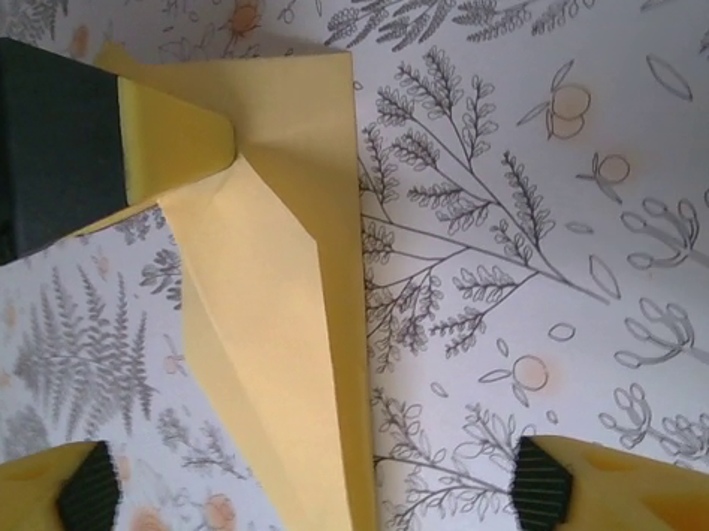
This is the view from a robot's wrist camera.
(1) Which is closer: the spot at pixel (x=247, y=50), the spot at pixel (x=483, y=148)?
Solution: The spot at pixel (x=483, y=148)
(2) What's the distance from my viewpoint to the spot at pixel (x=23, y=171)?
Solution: ~15.0 centimeters
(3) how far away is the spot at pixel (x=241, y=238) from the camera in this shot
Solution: ~18.9 centimeters
